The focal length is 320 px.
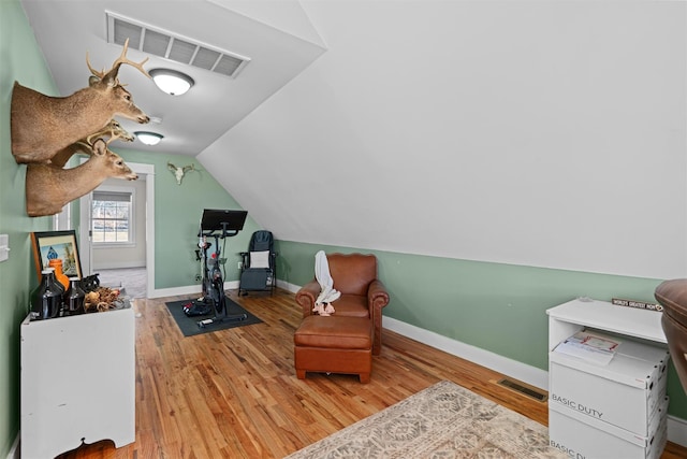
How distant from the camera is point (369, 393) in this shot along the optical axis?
2.51 meters

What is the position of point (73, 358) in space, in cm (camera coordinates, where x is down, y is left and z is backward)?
(71, 148, -177)

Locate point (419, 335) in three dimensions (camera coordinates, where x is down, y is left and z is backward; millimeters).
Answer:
(1184, -843, -3598)

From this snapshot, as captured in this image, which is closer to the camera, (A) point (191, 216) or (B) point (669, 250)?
(B) point (669, 250)

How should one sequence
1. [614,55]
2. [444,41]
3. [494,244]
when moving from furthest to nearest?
[494,244]
[444,41]
[614,55]

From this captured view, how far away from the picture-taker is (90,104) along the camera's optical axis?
184 cm

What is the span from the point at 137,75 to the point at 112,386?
240cm

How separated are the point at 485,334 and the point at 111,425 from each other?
2916 mm

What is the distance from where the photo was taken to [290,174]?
4.09 m

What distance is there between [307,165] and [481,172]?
6.39ft

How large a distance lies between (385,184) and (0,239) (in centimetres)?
260

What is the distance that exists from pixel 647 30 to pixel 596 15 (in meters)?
0.21

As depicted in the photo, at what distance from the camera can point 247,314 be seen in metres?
4.59

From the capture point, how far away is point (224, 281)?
6.09 meters

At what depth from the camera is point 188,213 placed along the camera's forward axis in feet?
19.0

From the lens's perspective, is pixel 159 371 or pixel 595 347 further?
pixel 159 371

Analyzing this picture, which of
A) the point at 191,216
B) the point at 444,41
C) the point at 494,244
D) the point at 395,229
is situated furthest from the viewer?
the point at 191,216

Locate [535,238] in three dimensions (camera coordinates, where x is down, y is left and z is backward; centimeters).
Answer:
(7, -149, -251)

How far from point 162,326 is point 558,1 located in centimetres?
476

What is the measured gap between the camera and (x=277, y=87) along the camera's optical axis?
2922 millimetres

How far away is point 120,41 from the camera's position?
2.23 m

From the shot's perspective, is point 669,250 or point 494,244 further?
point 494,244

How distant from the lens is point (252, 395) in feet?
8.20
